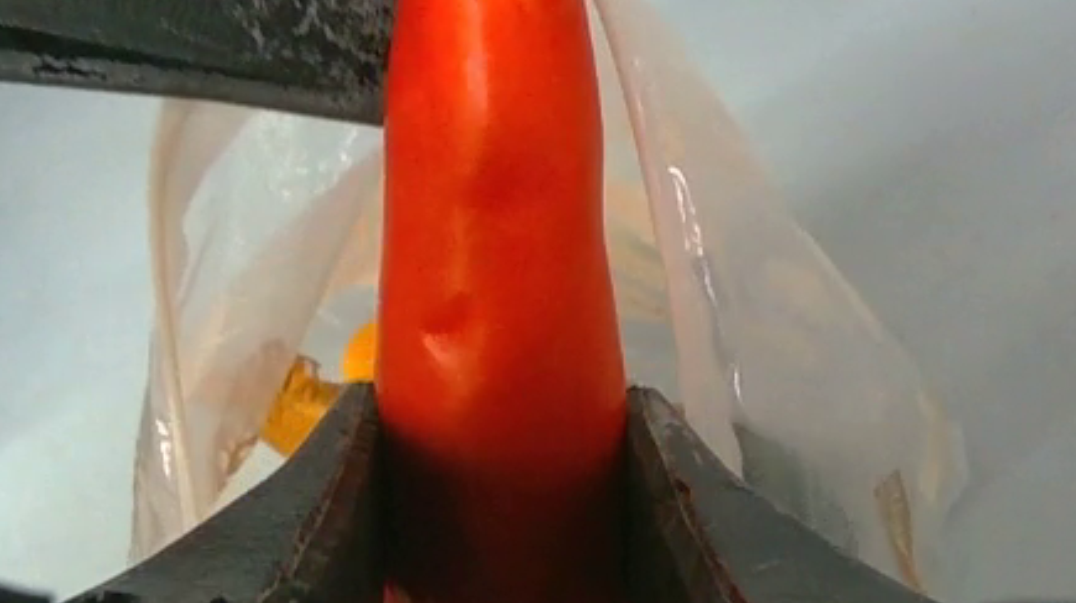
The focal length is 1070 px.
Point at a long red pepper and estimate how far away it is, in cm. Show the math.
Location: (458, 203)
Edge pixels: (380, 325), (615, 315)
Apparent size = √((615 − 380)² + (325 − 315)²) = 235 px
True size ≈ 2.7 cm
Distance = focal length × true size / apparent size = 1070 × 2.7 / 235 = 12.3 cm
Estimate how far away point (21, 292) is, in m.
0.419
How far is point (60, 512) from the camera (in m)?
0.355
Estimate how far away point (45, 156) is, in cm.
46.4
